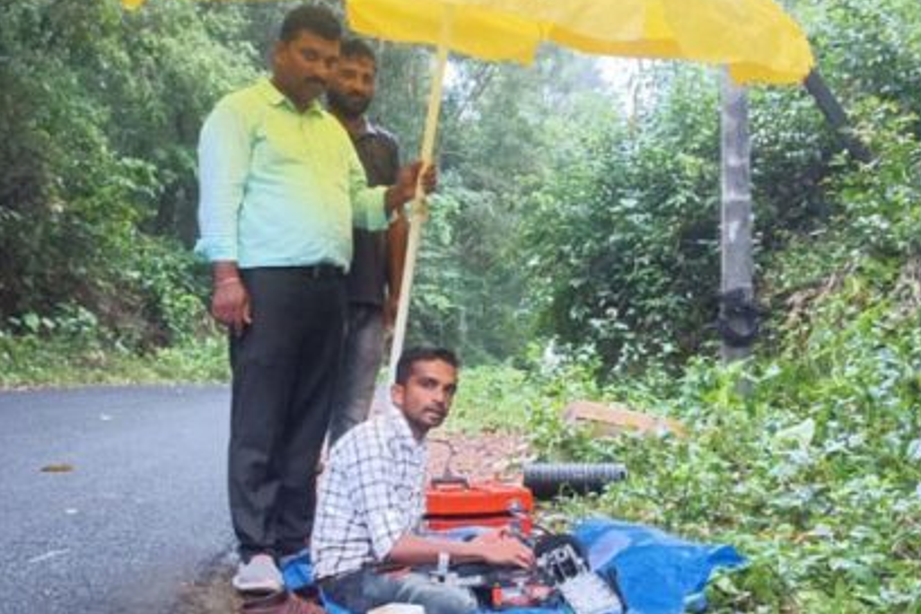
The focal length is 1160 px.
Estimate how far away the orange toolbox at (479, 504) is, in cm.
438.7
